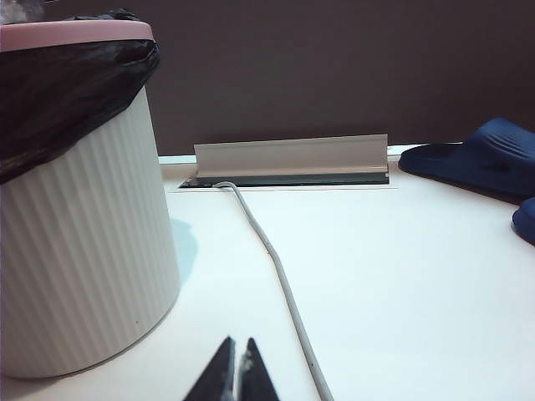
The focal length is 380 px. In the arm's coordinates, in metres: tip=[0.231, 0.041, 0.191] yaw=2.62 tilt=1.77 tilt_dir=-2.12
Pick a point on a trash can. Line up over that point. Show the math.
Trash can: at (84, 250)
Spot straight below the gripper: below the image
Offset right in the image ≈ -0.147 m
Offset up in the image ≈ 0.178 m
Image right, in the arm's axes = (cos(yaw), sin(yaw)) = (cos(2.62), sin(2.62)) = (-0.867, 0.498)
Image up, in the arm's axes = (-sin(yaw), cos(yaw)) = (-0.498, -0.867)
Move = offset right * image right + offset up * image up = -0.147 * (-0.867, 0.498) + 0.178 * (-0.498, -0.867) = (0.039, -0.228) m
Target = tip + move = (0.231, 0.041) + (0.039, -0.228) = (0.270, -0.187) m
Distance to move = sqrt(0.039^2 + (-0.228)^2) = 0.231 m
Lined up already (within 0.02 m)? 0.231 >= 0.02, so no
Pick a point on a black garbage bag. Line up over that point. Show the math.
Black garbage bag: at (58, 92)
Spot straight below the gripper: below the image
Offset right in the image ≈ -0.120 m
Offset up in the image ≈ 0.170 m
Image right, in the arm's axes = (cos(yaw), sin(yaw)) = (cos(2.62), sin(2.62)) = (-0.867, 0.498)
Image up, in the arm's axes = (-sin(yaw), cos(yaw)) = (-0.498, -0.867)
Move = offset right * image right + offset up * image up = -0.120 * (-0.867, 0.498) + 0.170 * (-0.498, -0.867) = (0.019, -0.207) m
Target = tip + move = (0.231, 0.041) + (0.019, -0.207) = (0.250, -0.166) m
Distance to move = sqrt(0.019^2 + (-0.207)^2) = 0.208 m
Lined up already (within 0.02 m)? 0.208 >= 0.02, so no
